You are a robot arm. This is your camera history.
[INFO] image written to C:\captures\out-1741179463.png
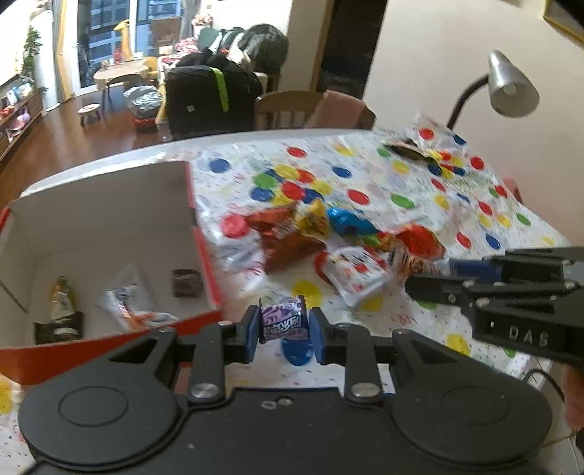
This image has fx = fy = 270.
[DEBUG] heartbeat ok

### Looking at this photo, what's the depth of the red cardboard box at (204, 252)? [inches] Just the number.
8.9

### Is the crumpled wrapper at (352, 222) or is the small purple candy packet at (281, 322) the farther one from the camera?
crumpled wrapper

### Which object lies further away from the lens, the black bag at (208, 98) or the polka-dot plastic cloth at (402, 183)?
black bag

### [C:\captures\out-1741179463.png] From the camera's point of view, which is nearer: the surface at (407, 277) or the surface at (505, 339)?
surface at (505, 339)

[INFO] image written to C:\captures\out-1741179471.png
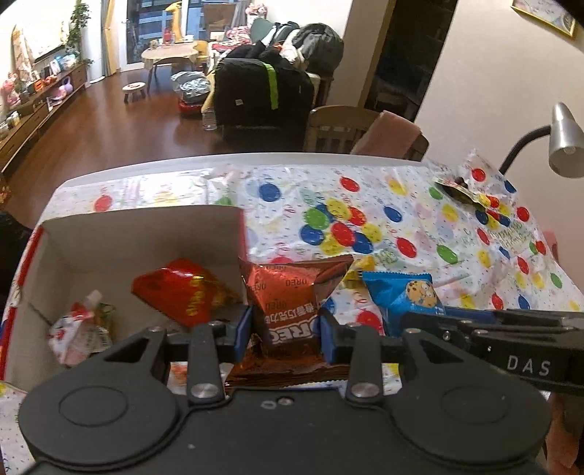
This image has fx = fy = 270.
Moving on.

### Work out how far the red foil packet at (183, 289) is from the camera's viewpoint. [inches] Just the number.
10.8

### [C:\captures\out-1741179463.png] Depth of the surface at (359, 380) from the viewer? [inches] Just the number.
2.5

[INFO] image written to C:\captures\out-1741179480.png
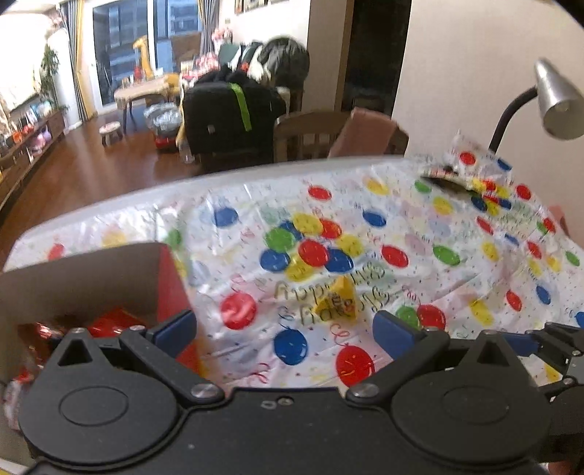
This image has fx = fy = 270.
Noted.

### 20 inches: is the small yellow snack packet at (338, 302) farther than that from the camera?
nope

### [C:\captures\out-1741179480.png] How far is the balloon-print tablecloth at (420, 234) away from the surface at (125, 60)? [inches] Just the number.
191.6

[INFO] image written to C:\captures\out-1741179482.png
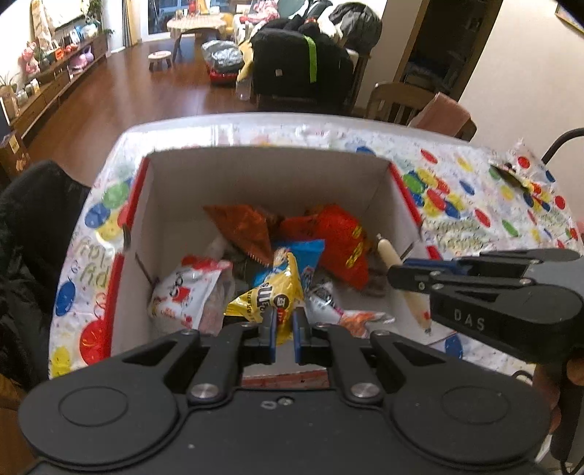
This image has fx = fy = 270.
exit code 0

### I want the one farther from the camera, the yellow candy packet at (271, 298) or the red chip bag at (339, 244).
red chip bag

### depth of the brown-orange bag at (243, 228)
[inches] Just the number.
10.2

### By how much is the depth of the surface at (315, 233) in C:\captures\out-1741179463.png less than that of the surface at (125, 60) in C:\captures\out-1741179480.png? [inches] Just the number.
102.4

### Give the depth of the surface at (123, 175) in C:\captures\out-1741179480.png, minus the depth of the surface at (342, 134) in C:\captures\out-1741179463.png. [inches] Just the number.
50.0

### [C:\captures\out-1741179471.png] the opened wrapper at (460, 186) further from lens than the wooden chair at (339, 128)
nope

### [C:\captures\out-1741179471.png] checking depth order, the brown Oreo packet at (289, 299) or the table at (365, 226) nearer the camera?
brown Oreo packet

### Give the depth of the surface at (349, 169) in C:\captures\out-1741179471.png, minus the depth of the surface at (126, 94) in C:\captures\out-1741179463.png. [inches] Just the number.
-51.2

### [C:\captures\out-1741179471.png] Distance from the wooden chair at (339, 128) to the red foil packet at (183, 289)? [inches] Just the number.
32.9

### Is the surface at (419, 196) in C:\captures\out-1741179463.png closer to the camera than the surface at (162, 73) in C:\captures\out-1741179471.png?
yep

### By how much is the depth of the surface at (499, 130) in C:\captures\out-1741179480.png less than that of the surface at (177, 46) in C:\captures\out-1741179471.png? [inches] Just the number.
86.5

